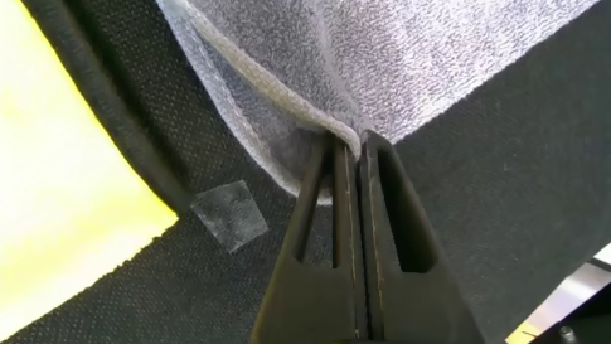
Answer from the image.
Measured point to point, the surface at x=583, y=58 and the grey towel at x=408, y=32 are 115 mm apart.
Measured point to point, the surface at x=355, y=289 and the surface at x=116, y=102 are 78 mm apart.
Measured point to point, the surface at x=27, y=24 and the surface at x=202, y=80 are 46 mm apart.
Measured point to point, the surface at x=465, y=343 and the surface at x=406, y=286 are 15 mm apart.
